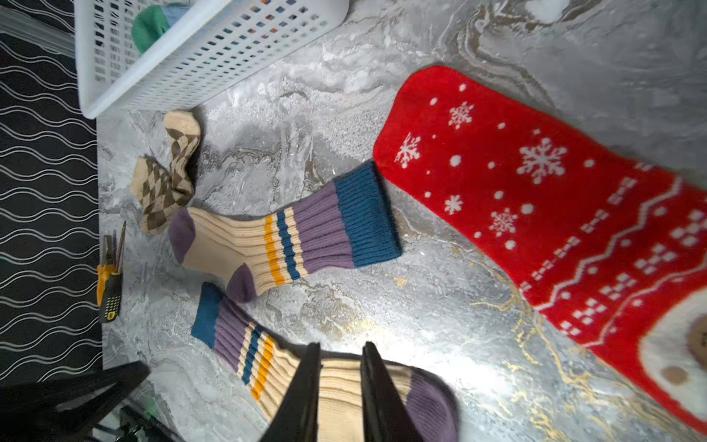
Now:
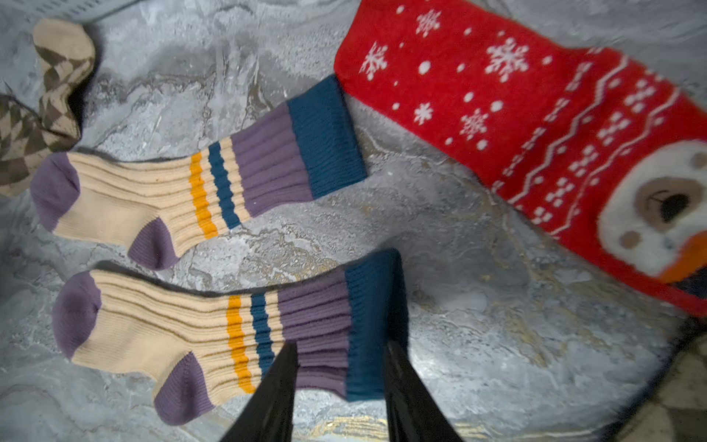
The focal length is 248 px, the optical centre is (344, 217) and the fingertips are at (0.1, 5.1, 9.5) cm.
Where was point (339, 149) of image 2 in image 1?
[376, 231]
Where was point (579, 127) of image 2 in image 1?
[615, 248]
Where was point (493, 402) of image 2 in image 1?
out of view
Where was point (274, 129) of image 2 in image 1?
[325, 205]
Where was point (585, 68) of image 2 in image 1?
[629, 184]
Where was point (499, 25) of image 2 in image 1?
[535, 123]
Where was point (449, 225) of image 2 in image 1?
[477, 310]
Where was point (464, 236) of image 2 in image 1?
[492, 324]
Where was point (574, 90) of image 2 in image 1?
[616, 204]
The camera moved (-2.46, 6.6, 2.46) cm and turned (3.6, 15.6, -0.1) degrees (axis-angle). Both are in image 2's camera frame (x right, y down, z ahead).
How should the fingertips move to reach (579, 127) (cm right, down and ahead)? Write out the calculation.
In image 1: (615, 248)
Lens distortion: small
With the camera's turn undone = (615, 248) rotated by (-3.6, -15.6, 0.1) degrees = (500, 256)
Parallax in y = 256 - 127 = 129 px
Pixels from centre = 256 - 217 = 39 px
Depth = (focal length × move down - pixels from centre × move ahead) / parallax = (248 × 6.6 - 39 × 2.46) / 129 = (1636.8 - 95.94) / 129 = 1540.86 / 129 = 11.9 cm
Right of the camera ≈ 11.3 cm
Down from the camera ≈ -4.1 cm
Offset = (right, down, depth) - fingertips = (11.3, -4.1, 11.9) - (0.1, 5.1, 9.5) = (11.2, -9.2, 2.4) cm
Between the fingers? no
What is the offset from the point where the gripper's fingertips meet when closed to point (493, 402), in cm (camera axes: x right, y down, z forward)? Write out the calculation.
In image 1: out of view, so can't triangulate
Depth by eye ≈ 14.5 cm
Right of the camera ≈ 8.8 cm
Down from the camera ≈ 10.1 cm
Offset = (right, down, depth) - fingertips = (8.8, 10.1, 14.5) - (0.1, 5.1, 9.5) = (8.7, 5.0, 5.0) cm
Between the fingers? no
